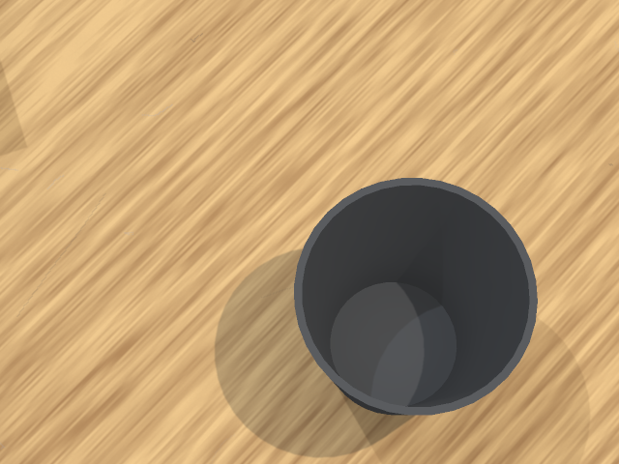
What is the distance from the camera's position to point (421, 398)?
1.735ft

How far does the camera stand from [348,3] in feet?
1.93

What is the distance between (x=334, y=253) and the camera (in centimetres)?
47.7

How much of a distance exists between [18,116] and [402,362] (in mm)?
218

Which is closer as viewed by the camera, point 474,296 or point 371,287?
point 474,296

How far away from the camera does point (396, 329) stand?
538 millimetres

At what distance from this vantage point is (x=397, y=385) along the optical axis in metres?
0.53

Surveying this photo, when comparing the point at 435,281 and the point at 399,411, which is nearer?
the point at 399,411

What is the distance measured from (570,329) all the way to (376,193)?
14.4 cm

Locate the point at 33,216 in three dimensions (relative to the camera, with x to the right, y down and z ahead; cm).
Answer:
(-13.0, -0.8, 55.4)

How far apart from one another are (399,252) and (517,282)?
0.241 ft

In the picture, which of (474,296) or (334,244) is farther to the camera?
(474,296)

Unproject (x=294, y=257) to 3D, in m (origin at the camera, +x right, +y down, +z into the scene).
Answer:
(-0.007, 0.012, 0.550)

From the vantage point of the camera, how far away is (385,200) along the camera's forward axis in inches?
18.11

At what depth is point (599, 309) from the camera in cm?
54.5

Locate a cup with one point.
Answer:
[415,297]

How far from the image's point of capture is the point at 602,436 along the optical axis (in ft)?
1.74
